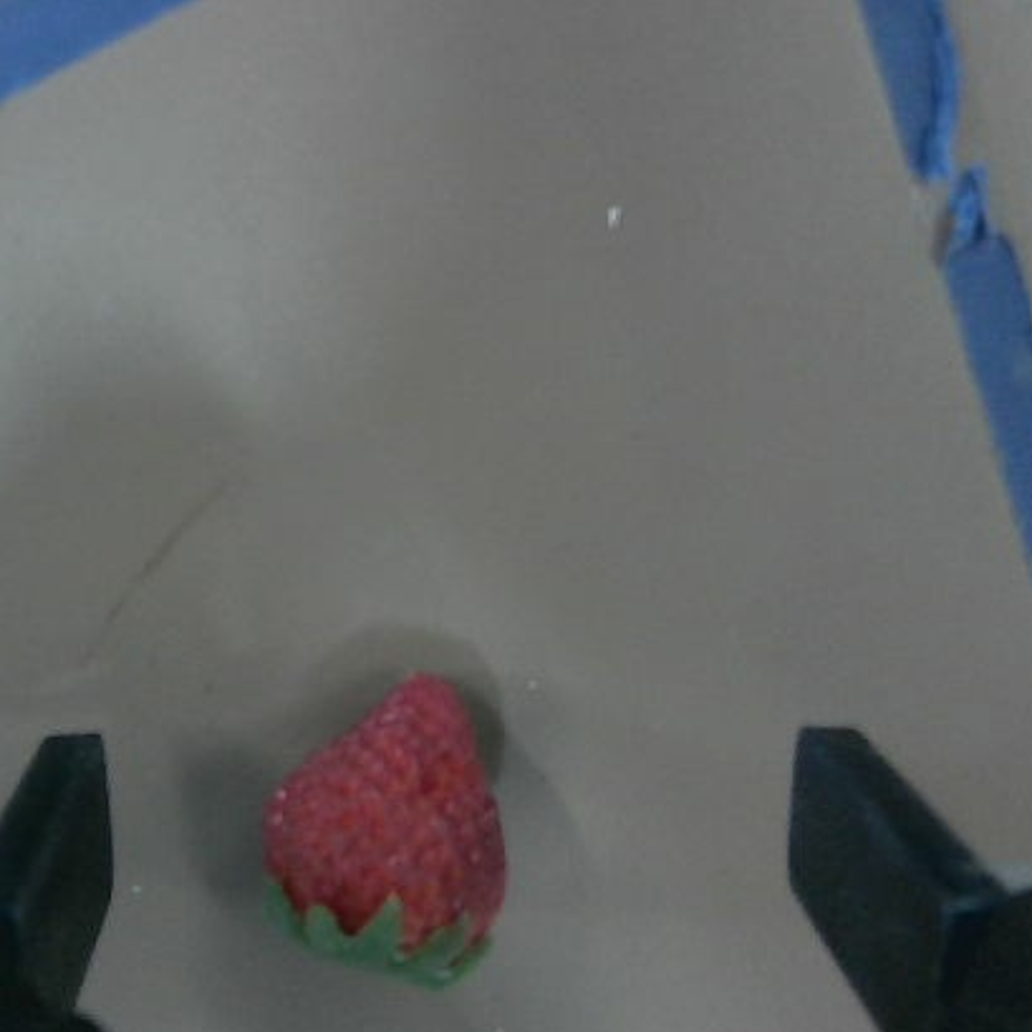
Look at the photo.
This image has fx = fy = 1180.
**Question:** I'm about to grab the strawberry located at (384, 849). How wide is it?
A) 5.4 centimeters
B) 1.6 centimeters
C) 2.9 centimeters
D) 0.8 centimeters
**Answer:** C)

